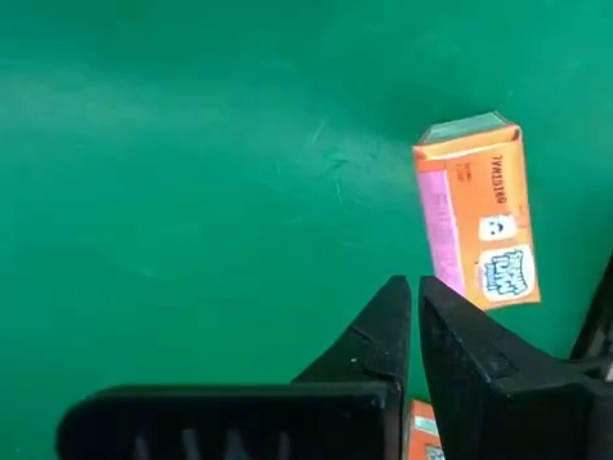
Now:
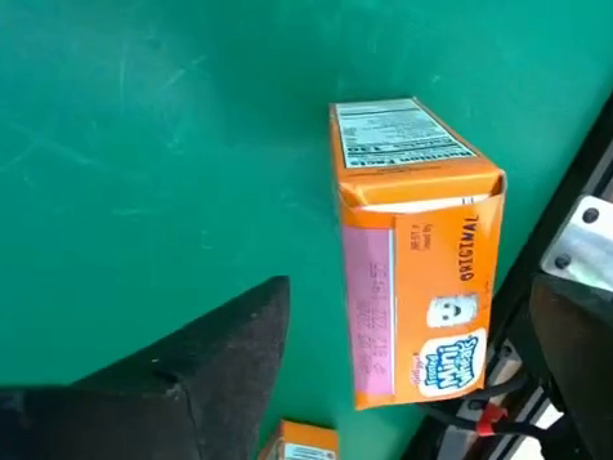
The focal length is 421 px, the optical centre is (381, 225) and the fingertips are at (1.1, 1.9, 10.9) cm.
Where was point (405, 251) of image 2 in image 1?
[455, 183]
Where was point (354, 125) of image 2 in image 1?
[439, 131]
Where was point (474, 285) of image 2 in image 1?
[509, 206]
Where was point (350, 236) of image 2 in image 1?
[421, 179]
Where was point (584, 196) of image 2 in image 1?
out of view
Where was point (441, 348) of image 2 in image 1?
[494, 258]
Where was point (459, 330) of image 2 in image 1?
[505, 243]
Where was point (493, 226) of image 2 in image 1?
[515, 162]
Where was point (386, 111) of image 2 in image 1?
[467, 120]
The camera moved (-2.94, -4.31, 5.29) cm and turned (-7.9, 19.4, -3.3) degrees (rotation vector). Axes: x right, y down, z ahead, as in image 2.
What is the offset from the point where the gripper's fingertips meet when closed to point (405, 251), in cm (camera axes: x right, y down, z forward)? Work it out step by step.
In image 1: (455, 183)
Lens distortion: small
Without the rotation = (455, 183) rotated by (7.9, -19.4, 3.3) degrees = (315, 123)
Disparity in y = 123 - 251 = -128 px
Pixels from centre = 123 - 225 = -102 px
Depth = (focal length * move down - pixels from centre * move ahead) / disparity = (421 * (-4.31) - (-102) * 5.29) / (-128) = (-1814.51 - (-539.58)) / (-128) = -1274.93 / (-128) = 10.0 cm
Right of the camera = (x - centre x) * depth / focal length = (405 - 381) * 10.0 / 421 = 0.6 cm
Down from the camera = (y - centre y) * depth / focal length = (251 - 225) * 10.0 / 421 = 0.6 cm
Offset = (right, down, depth) - fingertips = (0.6, 0.6, 10.0) - (1.1, 1.9, 10.9) = (-0.5, -1.3, -0.9) cm
Would closing now pinch that exact spot? maybe
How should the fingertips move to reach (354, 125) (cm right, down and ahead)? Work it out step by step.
In image 1: (439, 131)
Lens distortion: small
Without the rotation = (439, 131) rotated by (7.9, -19.4, 3.3) degrees = (302, 66)
Disparity in y = 66 - 125 = -59 px
Pixels from centre = 66 - 225 = -159 px
Depth = (focal length * move down - pixels from centre * move ahead) / disparity = (421 * (-4.31) - (-159) * 5.29) / (-59) = (-1814.51 - (-841.11)) / (-59) = -973.4 / (-59) = 16.5 cm
Right of the camera = (x - centre x) * depth / focal length = (354 - 381) * 16.5 / 421 = -1.1 cm
Down from the camera = (y - centre y) * depth / focal length = (125 - 225) * 16.5 / 421 = -3.9 cm
Offset = (right, down, depth) - fingertips = (-1.1, -3.9, 16.5) - (1.1, 1.9, 10.9) = (-2.2, -5.8, 5.6) cm
Would closing now pinch that exact spot? no
